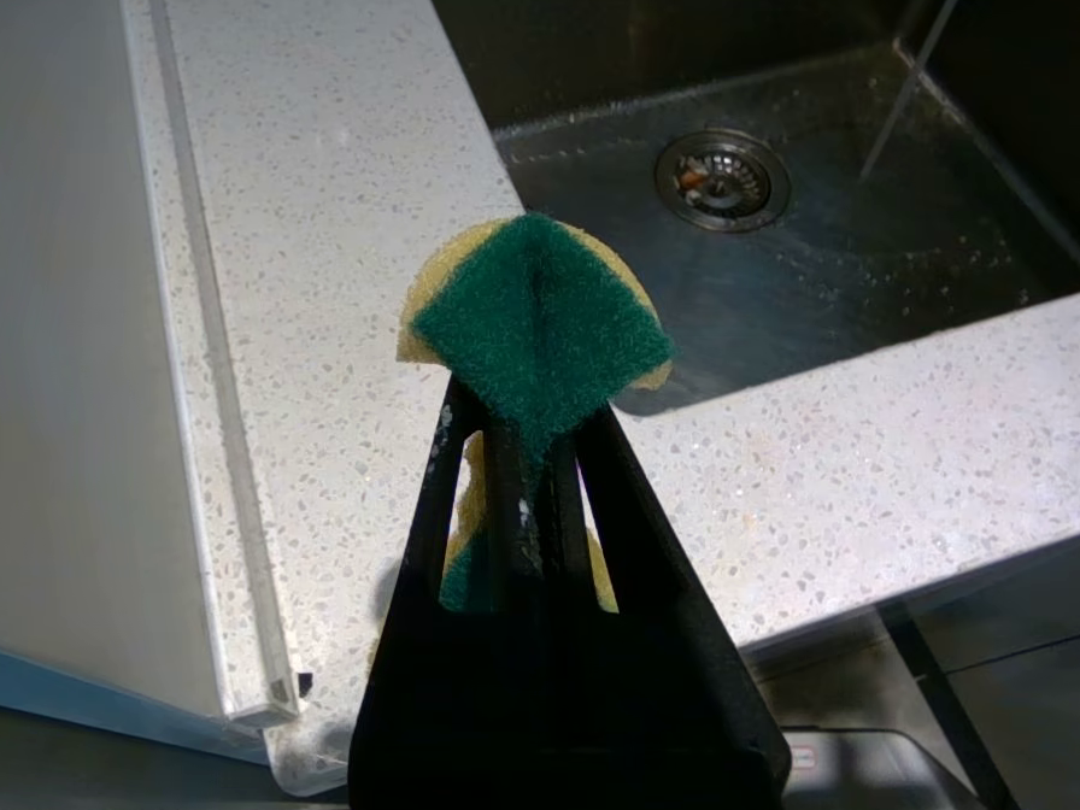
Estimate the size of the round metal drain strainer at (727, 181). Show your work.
Real span ≈ 12.0 cm
Edge pixels: (656, 181), (788, 181)
Span in pixels = 788 − 656 = 132 px
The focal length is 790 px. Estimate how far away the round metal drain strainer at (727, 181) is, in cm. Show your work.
Distance from the camera = focal length × real span / span in pixels = 790 × 12.0 / 132 = 71.8 cm
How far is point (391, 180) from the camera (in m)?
0.404
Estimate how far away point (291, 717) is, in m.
0.277
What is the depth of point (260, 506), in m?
0.317
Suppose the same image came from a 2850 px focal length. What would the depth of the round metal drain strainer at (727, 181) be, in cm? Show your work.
Distance from the camera = focal length × real span / span in pixels = 2850 × 12.0 / 132 = 259.1 cm
